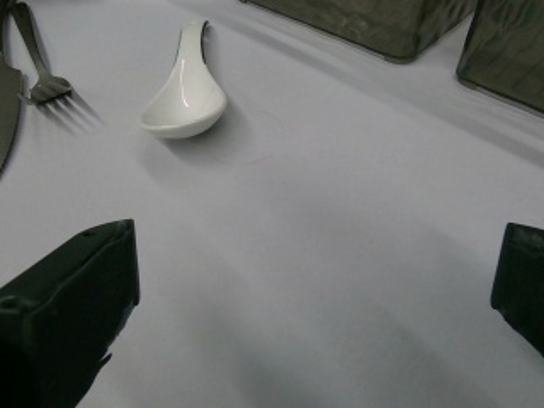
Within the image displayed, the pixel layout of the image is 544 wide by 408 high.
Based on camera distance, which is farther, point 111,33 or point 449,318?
point 111,33

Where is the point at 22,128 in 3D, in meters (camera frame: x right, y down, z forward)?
(-0.138, -0.042, 0.205)

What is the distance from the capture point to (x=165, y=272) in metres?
0.141

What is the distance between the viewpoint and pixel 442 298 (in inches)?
4.83

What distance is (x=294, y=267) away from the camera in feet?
0.446

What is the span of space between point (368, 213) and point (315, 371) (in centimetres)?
6.3

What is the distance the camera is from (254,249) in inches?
5.63

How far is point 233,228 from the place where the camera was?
149 mm

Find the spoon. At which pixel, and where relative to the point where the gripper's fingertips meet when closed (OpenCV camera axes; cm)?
(181, 94), offset (-5.8, -6.7, 8.4)

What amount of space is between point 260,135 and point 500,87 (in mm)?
118

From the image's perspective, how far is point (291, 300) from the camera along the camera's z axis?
12.9cm

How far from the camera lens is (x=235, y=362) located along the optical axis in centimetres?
11.9

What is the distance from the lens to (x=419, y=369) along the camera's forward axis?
11.1 cm

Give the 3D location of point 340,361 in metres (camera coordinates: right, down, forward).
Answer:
(0.022, 0.049, 0.115)

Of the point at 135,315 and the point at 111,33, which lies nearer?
the point at 135,315

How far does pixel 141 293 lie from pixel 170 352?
2.6 centimetres

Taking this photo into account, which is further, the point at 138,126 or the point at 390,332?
the point at 138,126

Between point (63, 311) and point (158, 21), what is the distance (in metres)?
0.252
